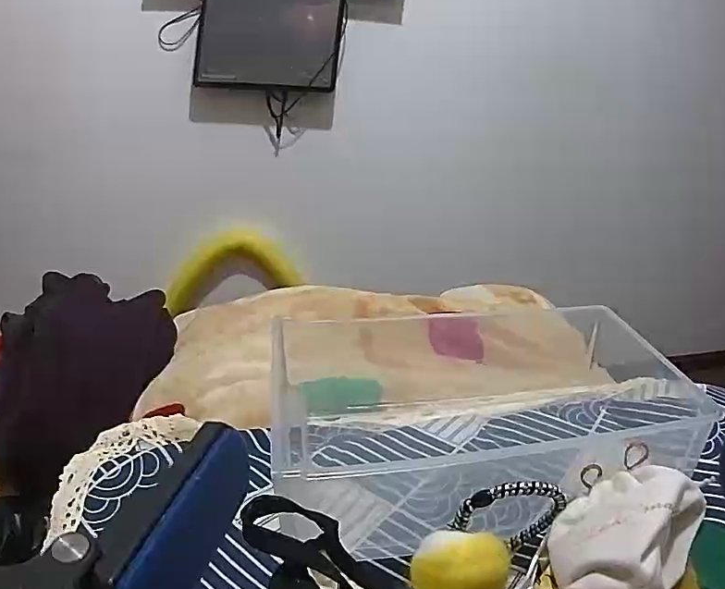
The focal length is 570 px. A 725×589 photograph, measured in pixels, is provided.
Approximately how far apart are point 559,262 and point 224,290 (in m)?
1.09

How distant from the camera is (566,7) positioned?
1.56 metres

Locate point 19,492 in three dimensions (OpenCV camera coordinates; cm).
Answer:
(-49.9, 27.5, 66.5)

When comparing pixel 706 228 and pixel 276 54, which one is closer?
pixel 276 54

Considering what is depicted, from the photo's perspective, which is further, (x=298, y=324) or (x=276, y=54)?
(x=276, y=54)

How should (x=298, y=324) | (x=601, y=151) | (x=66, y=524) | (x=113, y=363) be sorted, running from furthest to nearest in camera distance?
(x=601, y=151), (x=113, y=363), (x=298, y=324), (x=66, y=524)

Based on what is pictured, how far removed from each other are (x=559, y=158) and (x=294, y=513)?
169.2cm

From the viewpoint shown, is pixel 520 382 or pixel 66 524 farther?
pixel 520 382

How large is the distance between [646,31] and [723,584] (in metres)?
1.92

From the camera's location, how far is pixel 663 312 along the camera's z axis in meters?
1.98

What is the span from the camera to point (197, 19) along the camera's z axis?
1423mm

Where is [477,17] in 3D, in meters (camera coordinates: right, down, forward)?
(0.316, -0.830, 1.534)

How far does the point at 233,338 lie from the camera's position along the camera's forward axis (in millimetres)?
829

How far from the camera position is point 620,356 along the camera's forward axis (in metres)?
0.40

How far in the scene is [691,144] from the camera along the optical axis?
177.5 cm

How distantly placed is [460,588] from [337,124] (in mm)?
1487

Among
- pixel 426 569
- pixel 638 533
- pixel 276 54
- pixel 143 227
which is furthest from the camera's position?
pixel 143 227

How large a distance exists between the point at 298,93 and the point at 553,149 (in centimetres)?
82.0

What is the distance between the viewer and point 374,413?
1.362ft

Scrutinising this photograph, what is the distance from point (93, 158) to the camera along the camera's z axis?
1.49 meters

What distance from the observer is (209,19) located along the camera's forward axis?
1365 millimetres

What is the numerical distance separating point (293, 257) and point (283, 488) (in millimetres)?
1454

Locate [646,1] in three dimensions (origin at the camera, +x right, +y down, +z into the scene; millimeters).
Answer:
(931, -1014, 1580)
